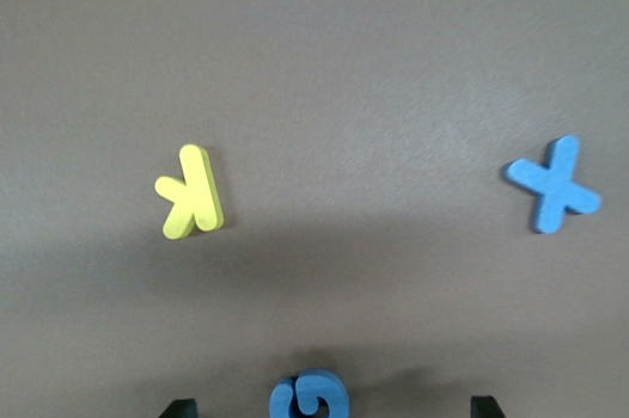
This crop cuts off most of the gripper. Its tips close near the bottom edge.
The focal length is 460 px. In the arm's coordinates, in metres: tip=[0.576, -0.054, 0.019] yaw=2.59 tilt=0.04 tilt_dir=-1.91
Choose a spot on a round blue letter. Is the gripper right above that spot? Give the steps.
Round blue letter: at (307, 410)
Going straight down, the gripper lands at: (338, 385)
Error right in the picture ≈ -0.013 m
Error up in the picture ≈ -0.010 m
Picture right, in the arm's axes = (cos(yaw), sin(yaw)) = (cos(2.59), sin(2.59)) = (-0.852, 0.524)
Picture up, in the arm's axes = (-sin(yaw), cos(yaw)) = (-0.524, -0.852)
Move = error right × picture right + error up × picture up = -0.013 × (-0.852, 0.524) + (-0.010) × (-0.524, -0.852) = (0.016, 0.002) m
Goal = tip + move = (0.576, -0.054) + (0.016, 0.002) = (0.592, -0.052) m
Length of the move = √(0.016² + 0.002²) = 0.016 m
Lined up (within 0.02 m)? 0.016 < 0.02, so yes
